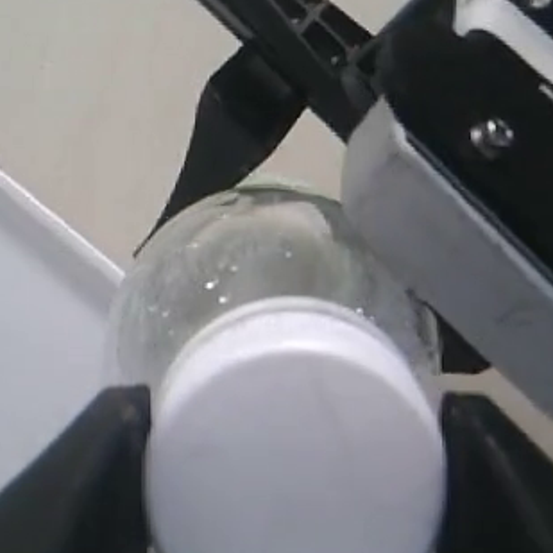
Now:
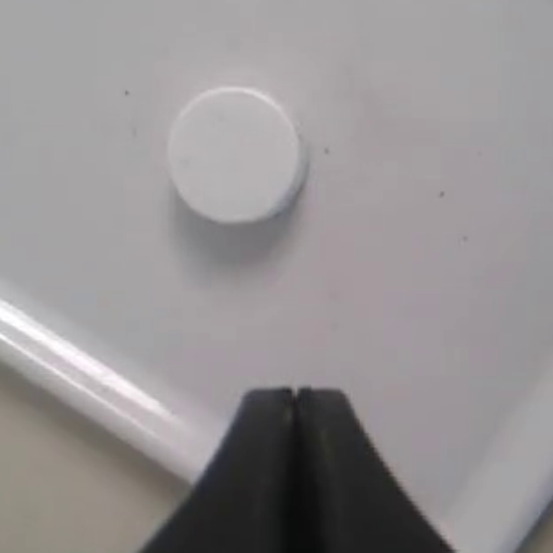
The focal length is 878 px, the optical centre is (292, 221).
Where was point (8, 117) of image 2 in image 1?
out of view
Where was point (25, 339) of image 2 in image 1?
out of view
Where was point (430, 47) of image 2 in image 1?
out of view
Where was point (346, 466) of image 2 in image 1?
on the gripper
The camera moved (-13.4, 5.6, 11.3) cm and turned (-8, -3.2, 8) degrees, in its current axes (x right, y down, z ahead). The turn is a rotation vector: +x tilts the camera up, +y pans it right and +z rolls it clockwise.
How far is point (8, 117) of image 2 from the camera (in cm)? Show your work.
In image 1: out of view, so can't triangulate
Estimated depth ≈ 27.3 cm
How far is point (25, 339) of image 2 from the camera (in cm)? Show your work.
In image 1: out of view, so can't triangulate
Estimated depth ≈ 27.3 cm
